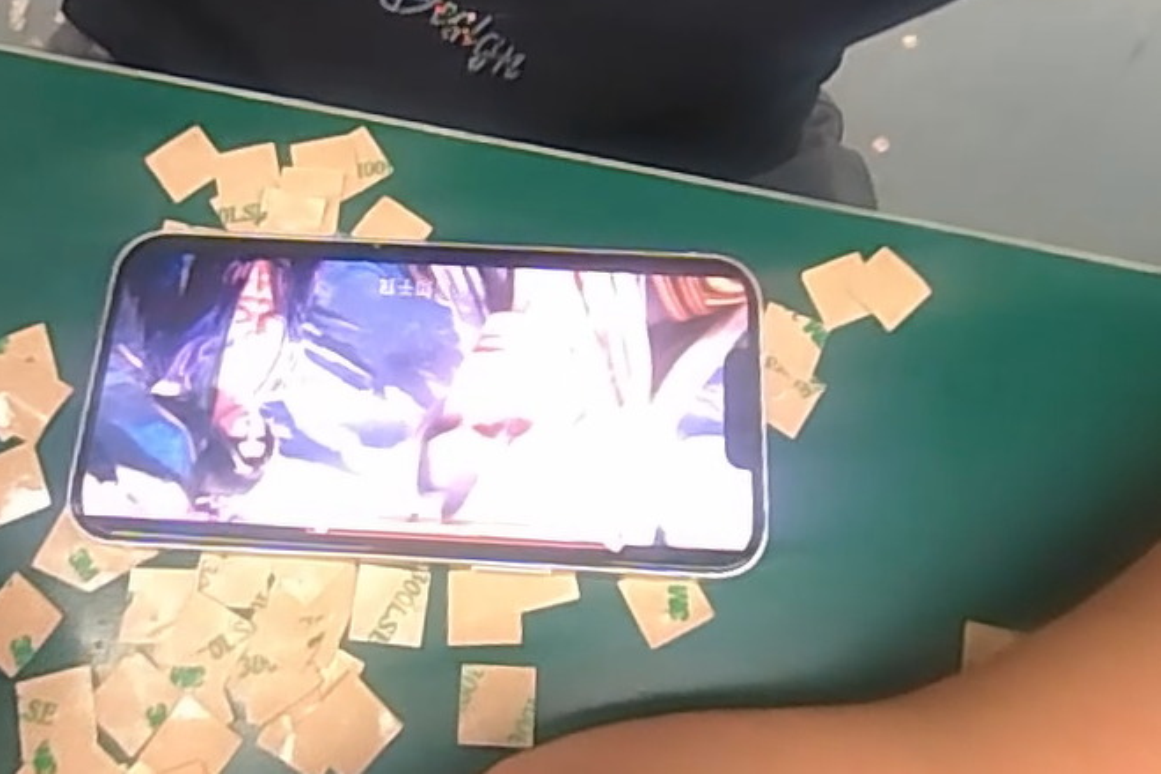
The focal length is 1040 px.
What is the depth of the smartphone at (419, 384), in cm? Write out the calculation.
Edge pixels: (92, 388), (764, 419)
Actual size across the view ≈ 14.7 cm
Apparent size = √((764 − 92)² + (419 − 388)²) = 673 px
Depth = focal length × actual size ÷ apparent size = 1040 × 14.7 ÷ 673 = 22.7 cm
